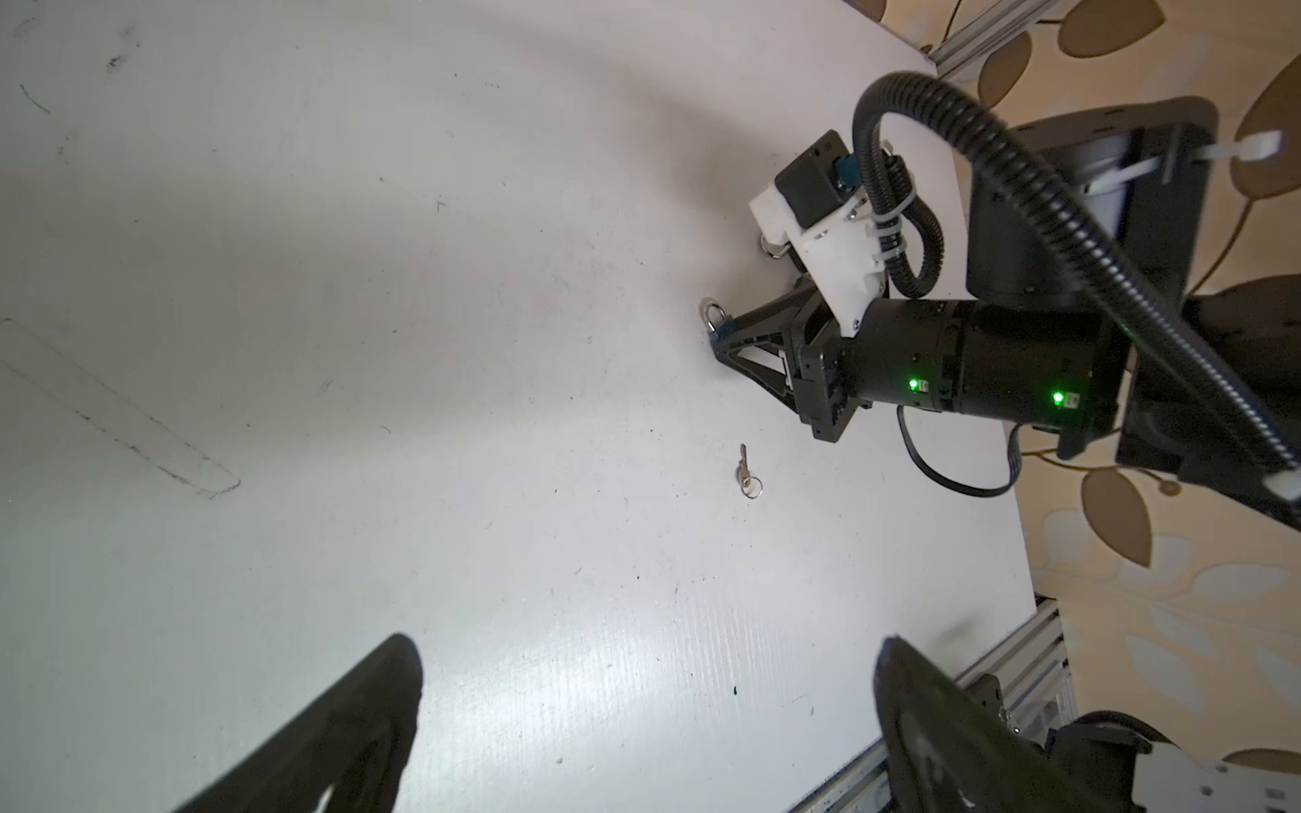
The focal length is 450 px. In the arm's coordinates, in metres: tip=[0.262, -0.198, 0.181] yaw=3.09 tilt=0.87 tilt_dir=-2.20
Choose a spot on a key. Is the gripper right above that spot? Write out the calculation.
Key: at (743, 472)
Going straight down, the gripper lands at: (463, 578)
Error right in the image: about 0.193 m
Error up in the image: about 0.059 m
Image right, in the arm's axes = (cos(yaw), sin(yaw)) = (cos(3.09), sin(3.09)) = (-0.999, 0.052)
Image up, in the arm's axes = (-sin(yaw), cos(yaw)) = (-0.052, -0.999)
Move = error right * image right + error up * image up = 0.193 * (-0.999, 0.052) + 0.059 * (-0.052, -0.999) = (-0.196, -0.049) m
New position = tip + move = (0.262, -0.198) + (-0.196, -0.049) = (0.066, -0.247) m
Distance to move = sqrt((-0.196)^2 + (-0.049)^2) = 0.202 m
Lined up (within 0.02 m)? 0.202 >= 0.02, so no
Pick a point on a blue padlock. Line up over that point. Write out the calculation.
Blue padlock: at (716, 326)
Going straight down, the gripper lands at: (463, 578)
Error right in the image: about 0.163 m
Error up in the image: about 0.159 m
Image right, in the arm's axes = (cos(yaw), sin(yaw)) = (cos(3.09), sin(3.09)) = (-0.999, 0.052)
Image up, in the arm's axes = (-sin(yaw), cos(yaw)) = (-0.052, -0.999)
Move = error right * image right + error up * image up = 0.163 * (-0.999, 0.052) + 0.159 * (-0.052, -0.999) = (-0.171, -0.150) m
New position = tip + move = (0.262, -0.198) + (-0.171, -0.150) = (0.091, -0.348) m
Distance to move = sqrt((-0.171)^2 + (-0.150)^2) = 0.227 m
Already lined up (within 0.02 m)? 0.227 >= 0.02, so no
